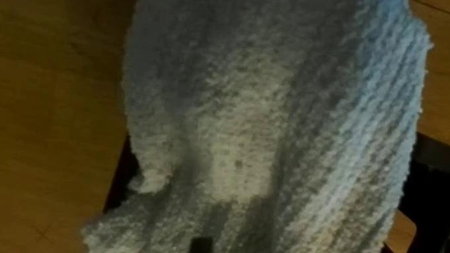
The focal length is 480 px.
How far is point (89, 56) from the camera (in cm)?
29.1
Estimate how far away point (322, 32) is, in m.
0.146
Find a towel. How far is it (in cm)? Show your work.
Position in the image: (277, 38)
Endpoints: (127, 119), (406, 170)
Size in the image = sqrt((406 - 127)^2 + (170 - 119)^2) = 284 px
Real size ≈ 9.6 cm
Depth = focal length * real size / size in the image = 480 * 9.6 / 284 = 16.2 cm
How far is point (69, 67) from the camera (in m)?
0.292
